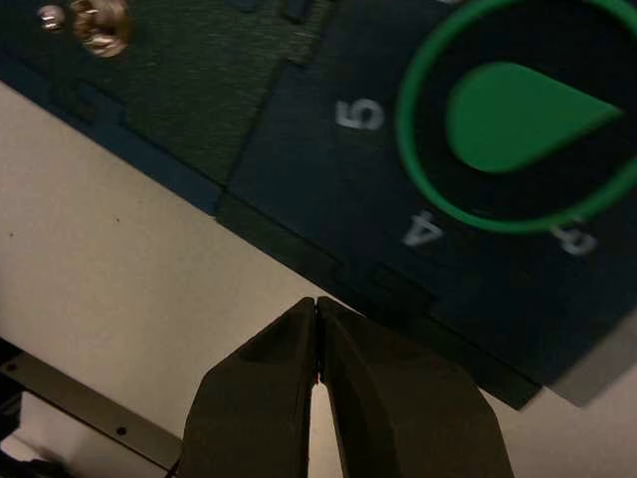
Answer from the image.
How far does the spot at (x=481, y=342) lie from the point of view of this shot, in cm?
11.2

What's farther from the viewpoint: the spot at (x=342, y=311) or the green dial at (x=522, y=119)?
spot at (x=342, y=311)

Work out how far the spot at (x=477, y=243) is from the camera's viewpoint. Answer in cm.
10.5

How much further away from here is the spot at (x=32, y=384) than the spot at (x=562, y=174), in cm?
33.2

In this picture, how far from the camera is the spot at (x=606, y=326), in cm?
10.4

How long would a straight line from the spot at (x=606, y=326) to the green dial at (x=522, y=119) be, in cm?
5.4

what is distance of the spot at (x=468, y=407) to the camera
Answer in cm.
7.3

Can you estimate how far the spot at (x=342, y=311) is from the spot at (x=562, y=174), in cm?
6.3

